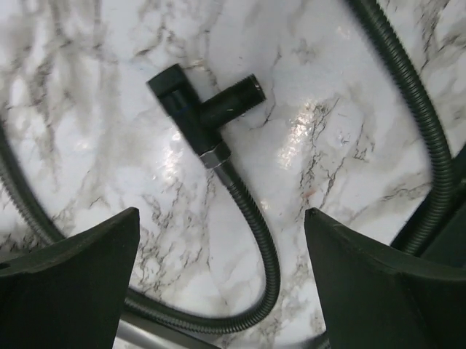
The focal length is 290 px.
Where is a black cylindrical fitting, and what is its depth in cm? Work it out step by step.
Pixel: (227, 105)
Edges: (200, 121), (260, 86)
Apparent span = √((260 - 200)² + (121 - 86)²) = 69 px
Actual span ≈ 4.4 cm
Distance from the camera = focal length × actual span / apparent span = 290 × 4.4 / 69 = 18.5 cm
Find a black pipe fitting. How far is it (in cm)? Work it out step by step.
Pixel: (198, 120)
Edges: (178, 127), (251, 75)
Apparent span = √((251 - 178)² + (127 - 75)²) = 90 px
Actual span ≈ 5.8 cm
Distance from the camera = focal length × actual span / apparent span = 290 × 5.8 / 90 = 18.7 cm
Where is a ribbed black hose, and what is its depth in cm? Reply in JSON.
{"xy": [138, 303], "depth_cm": 27.6}
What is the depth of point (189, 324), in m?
0.285
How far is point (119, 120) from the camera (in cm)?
20.9
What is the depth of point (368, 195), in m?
0.233
